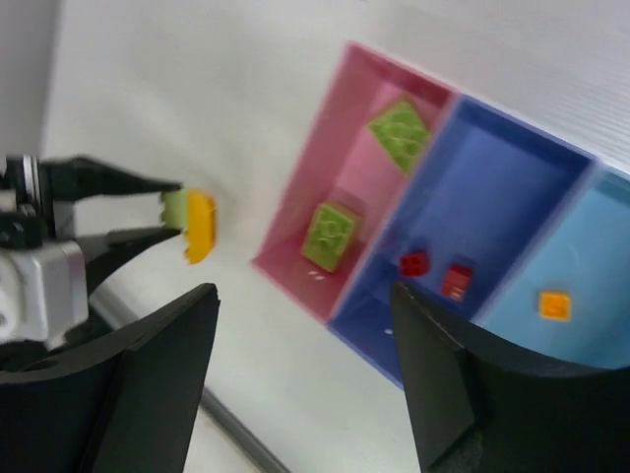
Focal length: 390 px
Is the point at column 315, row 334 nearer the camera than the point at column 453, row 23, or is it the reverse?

I'd say the point at column 453, row 23.

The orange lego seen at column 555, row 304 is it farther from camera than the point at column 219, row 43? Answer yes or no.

no

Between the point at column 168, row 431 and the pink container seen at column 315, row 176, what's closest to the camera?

Going with the point at column 168, row 431.

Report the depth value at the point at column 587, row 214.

I'd say 23.8 centimetres.

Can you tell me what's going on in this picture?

Two dark gripper fingers reach over a pale table with pink, dark blue and light blue open containers holding small colourful blocks, while another gripper on the left holds a green and orange block.

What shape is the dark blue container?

The dark blue container is rectangular.

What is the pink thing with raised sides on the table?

An open container

